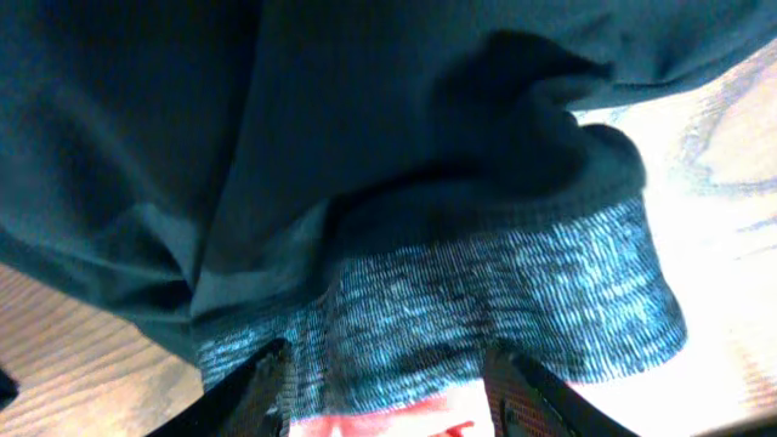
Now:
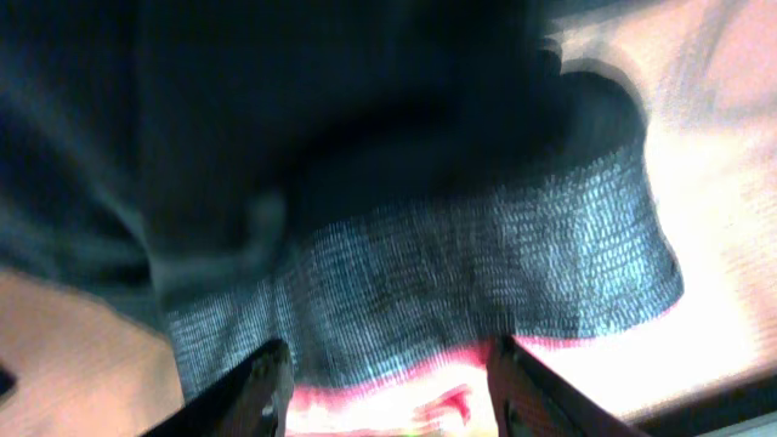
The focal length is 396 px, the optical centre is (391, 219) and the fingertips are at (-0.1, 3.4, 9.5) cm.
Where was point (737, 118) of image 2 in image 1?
[734, 193]
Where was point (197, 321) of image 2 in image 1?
[229, 342]
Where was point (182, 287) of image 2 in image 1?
[218, 312]
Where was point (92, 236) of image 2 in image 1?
[137, 258]
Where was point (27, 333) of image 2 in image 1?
[35, 339]
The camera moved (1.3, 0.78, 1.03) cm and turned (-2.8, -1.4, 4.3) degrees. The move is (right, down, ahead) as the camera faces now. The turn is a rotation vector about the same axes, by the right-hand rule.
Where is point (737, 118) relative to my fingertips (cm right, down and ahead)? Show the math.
In image 1: (734, 193)
Lens distortion: small
Without the rotation = (734, 193) rotated by (2.8, 1.4, -4.3) degrees = (750, 146)
Parallax in y = 146 - 118 = 28 px
Pixels from centre = 146 - 219 = -73 px
Depth = (focal length × move down - pixels from centre × move ahead) / parallax = (396 × 0.78 - (-73) × 1.03) / 28 = (308.88 - (-75.19)) / 28 = 384.07 / 28 = 13.7 cm
Right of the camera ≈ 12.2 cm
Down from the camera ≈ -3.5 cm
Offset = (right, down, depth) - fingertips = (12.2, -3.5, 13.7) - (-0.1, 3.4, 9.5) = (12.3, -6.9, 4.2) cm
Is that point where the fingertips would close? no
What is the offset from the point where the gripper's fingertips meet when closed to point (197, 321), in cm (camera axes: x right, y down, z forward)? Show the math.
In image 1: (229, 342)
Lens distortion: small
Without the rotation = (229, 342) rotated by (2.8, 1.4, -4.3) degrees = (251, 331)
Parallax in x = 251 - 197 = 54 px
Pixels from centre = 251 - 391 = -140 px
Depth = (focal length × move right - pixels from centre × move ahead) / parallax = (396 × 1.3 - (-140) × 1.03) / 54 = (514.8 - (-144.2)) / 54 = 659 / 54 = 12.2 cm
Right of the camera = (x - centre x) × depth / focal length = (197 - 391) × 12.2 / 396 = -6.0 cm
Down from the camera = (y - centre y) × depth / focal length = (321 - 219) × 12.2 / 396 = 3.1 cm
Offset = (right, down, depth) - fingertips = (-6.0, 3.1, 12.2) - (-0.1, 3.4, 9.5) = (-5.9, -0.3, 2.7) cm
Is that point where the fingertips would close? no
